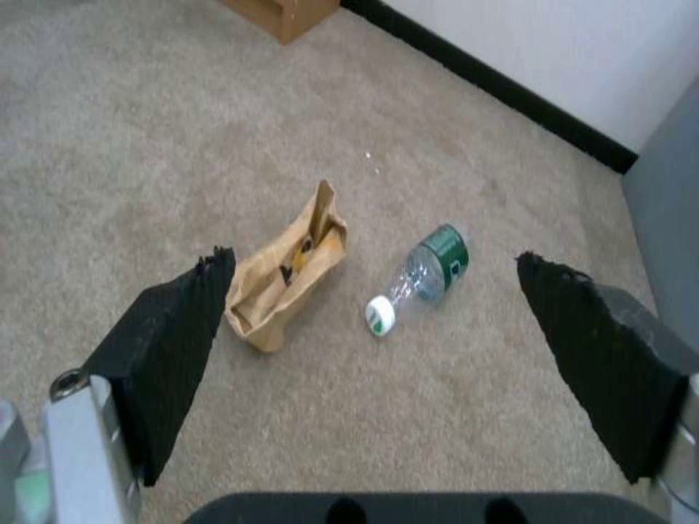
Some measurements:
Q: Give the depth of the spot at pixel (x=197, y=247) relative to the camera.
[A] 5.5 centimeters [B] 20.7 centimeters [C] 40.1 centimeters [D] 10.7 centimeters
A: [C]
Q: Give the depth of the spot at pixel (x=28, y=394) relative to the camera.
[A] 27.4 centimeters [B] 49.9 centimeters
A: [A]
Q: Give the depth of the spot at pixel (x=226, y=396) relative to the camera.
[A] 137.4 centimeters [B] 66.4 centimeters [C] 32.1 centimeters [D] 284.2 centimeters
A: [C]
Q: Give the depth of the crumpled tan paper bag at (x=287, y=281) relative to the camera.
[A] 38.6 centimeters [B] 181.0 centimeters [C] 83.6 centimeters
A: [A]
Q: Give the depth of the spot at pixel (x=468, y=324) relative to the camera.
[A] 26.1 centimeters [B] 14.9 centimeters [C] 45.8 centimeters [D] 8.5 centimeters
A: [C]
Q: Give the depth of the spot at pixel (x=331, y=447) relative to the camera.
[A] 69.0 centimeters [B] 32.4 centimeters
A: [B]
